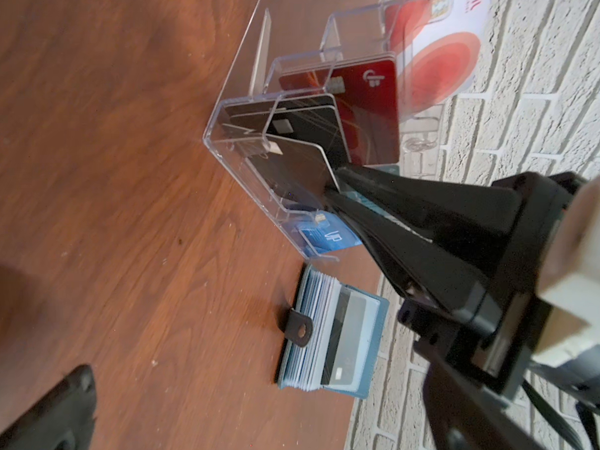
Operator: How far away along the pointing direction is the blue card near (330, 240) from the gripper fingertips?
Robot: Still 6.9 inches.
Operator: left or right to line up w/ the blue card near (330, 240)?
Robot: The answer is right.
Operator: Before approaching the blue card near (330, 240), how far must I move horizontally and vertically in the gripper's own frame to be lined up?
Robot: Move the gripper 2.5 inches to the right and 3.1 inches down.
